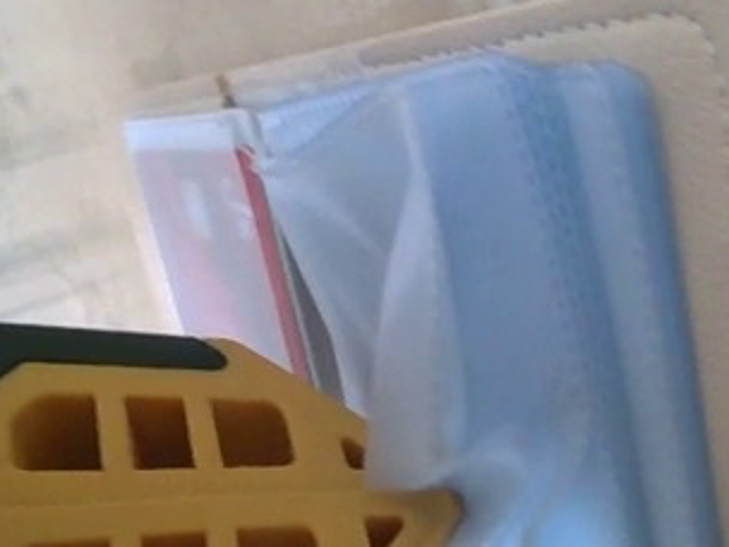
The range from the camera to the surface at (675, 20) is 3.0 in.
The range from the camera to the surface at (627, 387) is 3.5 in.
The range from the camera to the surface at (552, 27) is 3.5 in.
